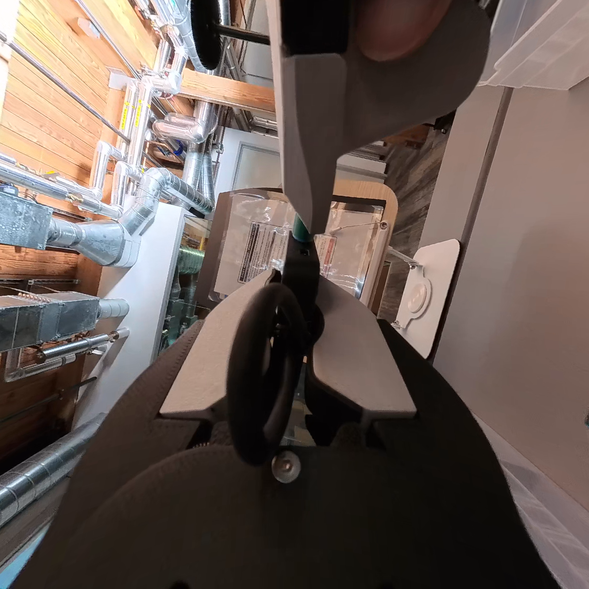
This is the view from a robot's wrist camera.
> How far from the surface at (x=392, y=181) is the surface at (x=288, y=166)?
13.3 feet
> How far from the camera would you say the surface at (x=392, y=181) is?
11.6 feet
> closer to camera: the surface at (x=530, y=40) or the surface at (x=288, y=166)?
the surface at (x=288, y=166)
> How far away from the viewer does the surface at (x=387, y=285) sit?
9.0 feet
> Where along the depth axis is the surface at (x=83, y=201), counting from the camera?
6.5 feet
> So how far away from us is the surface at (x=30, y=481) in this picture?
6.5 feet
